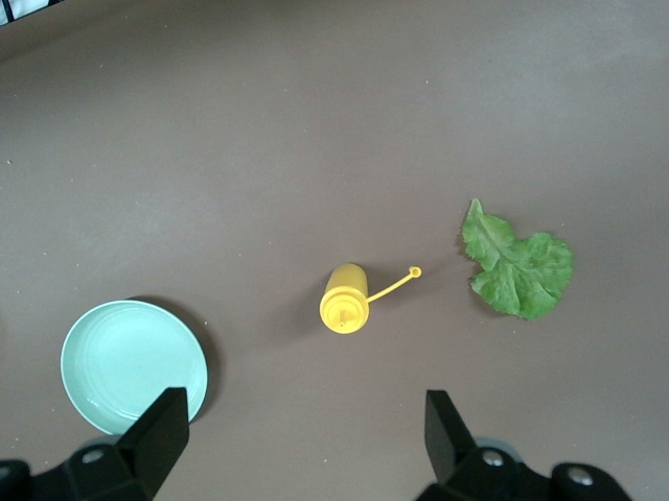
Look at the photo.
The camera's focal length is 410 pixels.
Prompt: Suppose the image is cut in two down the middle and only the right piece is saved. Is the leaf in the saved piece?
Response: Yes

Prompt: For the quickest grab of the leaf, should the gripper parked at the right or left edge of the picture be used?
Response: Right

